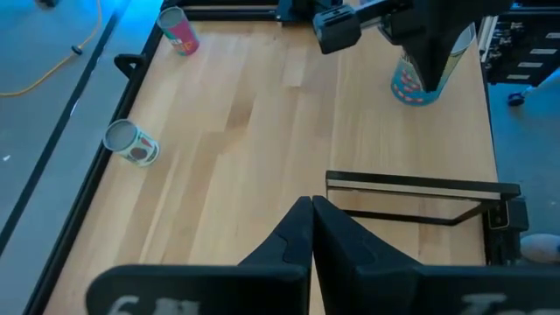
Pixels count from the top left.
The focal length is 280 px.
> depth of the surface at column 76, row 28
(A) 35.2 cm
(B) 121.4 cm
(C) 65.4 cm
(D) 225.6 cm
D
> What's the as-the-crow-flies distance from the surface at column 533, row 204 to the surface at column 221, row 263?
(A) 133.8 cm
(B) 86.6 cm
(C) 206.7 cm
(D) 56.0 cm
A
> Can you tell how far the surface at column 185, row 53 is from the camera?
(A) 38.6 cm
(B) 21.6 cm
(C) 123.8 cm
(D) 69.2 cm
D
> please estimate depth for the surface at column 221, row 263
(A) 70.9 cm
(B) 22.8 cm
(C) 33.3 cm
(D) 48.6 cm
D
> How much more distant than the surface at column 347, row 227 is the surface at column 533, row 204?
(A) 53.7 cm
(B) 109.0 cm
B
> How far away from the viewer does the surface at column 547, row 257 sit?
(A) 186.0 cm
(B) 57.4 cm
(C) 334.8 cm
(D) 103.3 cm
D
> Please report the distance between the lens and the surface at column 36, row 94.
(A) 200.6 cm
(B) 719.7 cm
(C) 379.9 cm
A
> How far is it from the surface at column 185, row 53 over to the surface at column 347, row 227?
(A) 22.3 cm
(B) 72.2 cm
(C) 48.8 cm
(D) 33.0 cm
B
